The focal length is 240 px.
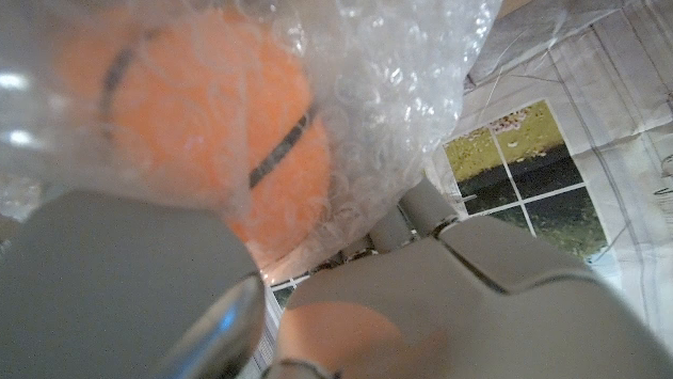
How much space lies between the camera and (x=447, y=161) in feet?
1.398

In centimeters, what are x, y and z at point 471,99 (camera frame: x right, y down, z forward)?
(22.7, -13.8, 40.8)

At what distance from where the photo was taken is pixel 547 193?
358mm

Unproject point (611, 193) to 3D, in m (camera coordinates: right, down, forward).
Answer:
(0.370, 0.006, 0.329)

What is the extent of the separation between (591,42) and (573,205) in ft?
0.686

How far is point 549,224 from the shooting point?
0.359 metres

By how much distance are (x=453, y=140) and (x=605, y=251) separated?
0.810 ft

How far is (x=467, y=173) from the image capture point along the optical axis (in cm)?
40.9

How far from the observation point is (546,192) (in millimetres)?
358

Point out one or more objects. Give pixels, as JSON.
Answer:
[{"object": "ball", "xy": [209, 126]}, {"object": "wrap", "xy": [421, 95]}]

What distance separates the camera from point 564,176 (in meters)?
0.349

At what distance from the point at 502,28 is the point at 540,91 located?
10.9 centimetres

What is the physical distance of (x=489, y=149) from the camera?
0.393 meters

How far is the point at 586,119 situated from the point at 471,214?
18.6 cm

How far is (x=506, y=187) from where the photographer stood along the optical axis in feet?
1.252
